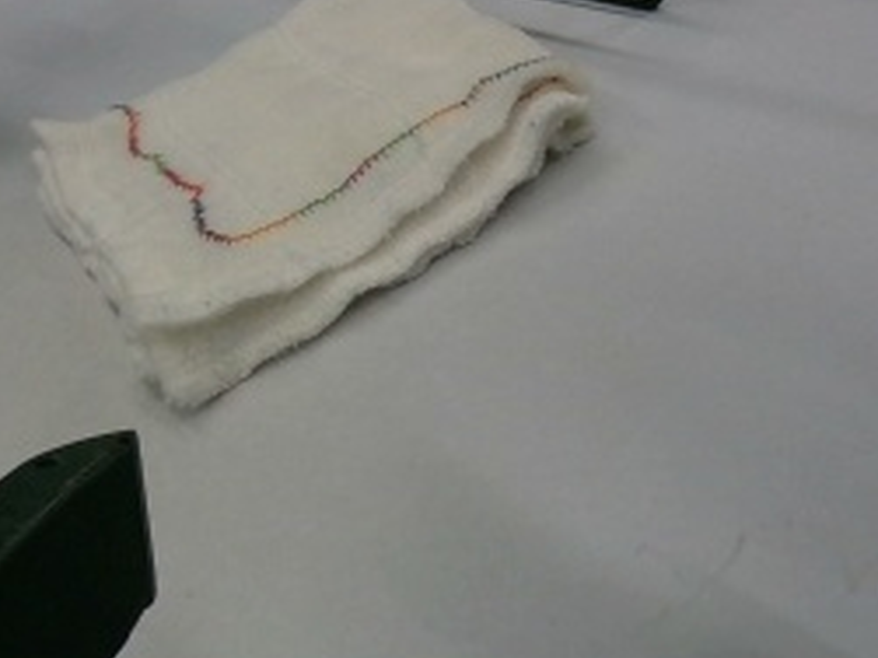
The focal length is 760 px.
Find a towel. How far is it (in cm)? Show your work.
Location: (260, 194)
Edges: (93, 278), (509, 26)
Apparent span = √((509 − 93)² + (278 − 26)²) = 486 px
Physical span ≈ 14.4 cm
Distance = focal length × physical span ÷ apparent span = 760 × 14.4 ÷ 486 = 22.5 cm
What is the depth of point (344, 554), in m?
0.15
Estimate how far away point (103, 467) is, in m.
0.08
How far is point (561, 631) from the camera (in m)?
0.13
